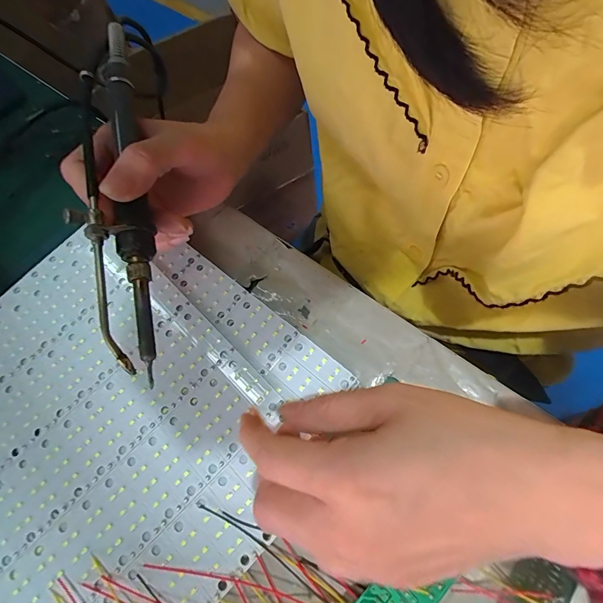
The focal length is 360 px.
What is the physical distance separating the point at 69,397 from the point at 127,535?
0.088 m

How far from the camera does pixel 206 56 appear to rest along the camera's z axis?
96.5cm

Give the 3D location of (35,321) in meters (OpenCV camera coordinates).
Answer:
(-0.177, 0.014, 0.239)

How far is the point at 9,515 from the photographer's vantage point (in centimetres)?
20.1

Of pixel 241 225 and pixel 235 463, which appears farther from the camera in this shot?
pixel 241 225

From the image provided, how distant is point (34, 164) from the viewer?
298 mm

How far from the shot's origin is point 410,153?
8.26 inches

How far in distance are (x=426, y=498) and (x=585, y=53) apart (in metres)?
0.172

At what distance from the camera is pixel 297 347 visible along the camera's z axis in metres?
0.232

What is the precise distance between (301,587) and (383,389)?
0.415ft

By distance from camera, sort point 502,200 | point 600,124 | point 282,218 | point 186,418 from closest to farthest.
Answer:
point 600,124 < point 502,200 < point 186,418 < point 282,218

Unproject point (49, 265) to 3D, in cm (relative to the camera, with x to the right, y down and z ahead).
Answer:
(-17.7, -2.5, 25.4)

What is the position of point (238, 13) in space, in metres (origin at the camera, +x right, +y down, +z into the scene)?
(-0.053, -0.242, 0.302)

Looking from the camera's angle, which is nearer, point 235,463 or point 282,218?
point 235,463

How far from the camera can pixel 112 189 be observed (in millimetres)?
179

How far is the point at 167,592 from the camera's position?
186 mm

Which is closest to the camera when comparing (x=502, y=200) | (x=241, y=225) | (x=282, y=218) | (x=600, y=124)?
(x=600, y=124)

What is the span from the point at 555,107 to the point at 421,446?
0.147 metres

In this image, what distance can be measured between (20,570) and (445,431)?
233mm

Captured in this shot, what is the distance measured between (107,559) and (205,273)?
173mm

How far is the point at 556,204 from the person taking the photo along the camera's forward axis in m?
0.158

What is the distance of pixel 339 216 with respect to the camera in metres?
0.295

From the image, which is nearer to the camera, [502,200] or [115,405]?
[502,200]
